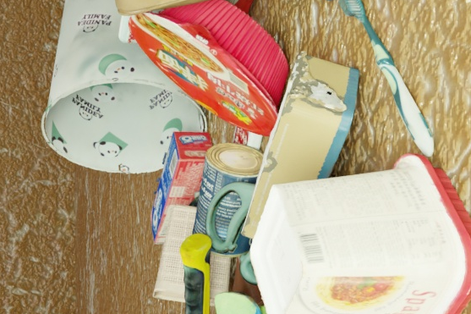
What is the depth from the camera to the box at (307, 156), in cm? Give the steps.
Edges: (313, 56), (252, 237)
Real span parallel to the image plane ≈ 16.8 cm
Span in the image = √((313 − 252)² + (237 − 56)²) = 191 px
Focal length ≈ 780 px
Distance = focal length × real span ÷ span in the image = 780 × 16.8 ÷ 191 = 68.6 cm
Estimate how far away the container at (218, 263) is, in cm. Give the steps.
Edges: (183, 205), (183, 302)
Real span parallel to the image plane ≈ 12.1 cm
Span in the image = 302 − 205 = 97 px
Distance = focal length × real span ÷ span in the image = 780 × 12.1 ÷ 97 = 97.3 cm
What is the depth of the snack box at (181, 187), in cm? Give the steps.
Edges: (192, 131), (160, 243)
Real span parallel to the image plane ≈ 17.2 cm
Span in the image = √((192 − 160)² + (243 − 131)²) = 116 px
Distance = focal length × real span ÷ span in the image = 780 × 17.2 ÷ 116 = 115.7 cm
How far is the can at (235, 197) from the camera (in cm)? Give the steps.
Edges: (235, 143), (218, 253)
Real span parallel to the image plane ≈ 12.6 cm
Span in the image = √((235 − 218)² + (253 − 143)²) = 111 px
Distance = focal length × real span ÷ span in the image = 780 × 12.6 ÷ 111 = 88.5 cm
